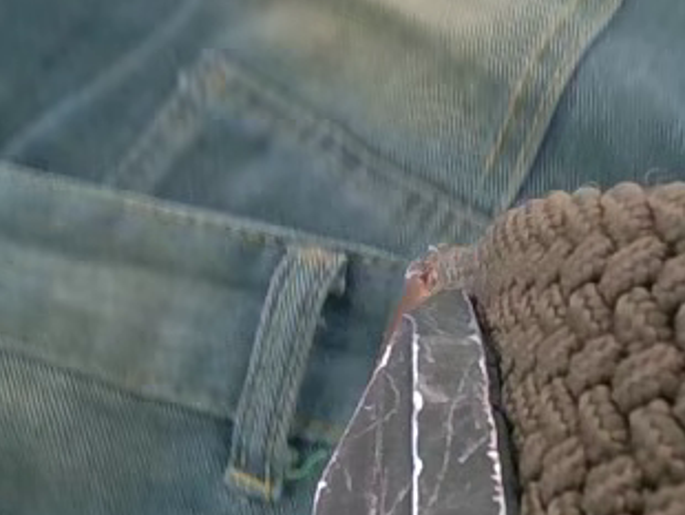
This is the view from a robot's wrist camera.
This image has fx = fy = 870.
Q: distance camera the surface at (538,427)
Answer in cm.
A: 7.0 centimeters
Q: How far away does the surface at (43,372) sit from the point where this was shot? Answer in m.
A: 0.198 meters
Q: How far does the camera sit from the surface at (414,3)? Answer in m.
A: 0.221 meters
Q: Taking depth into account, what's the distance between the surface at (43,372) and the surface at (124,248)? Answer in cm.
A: 3.2 centimeters
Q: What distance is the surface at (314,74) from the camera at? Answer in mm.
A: 223 millimeters
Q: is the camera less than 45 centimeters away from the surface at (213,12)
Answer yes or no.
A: Yes
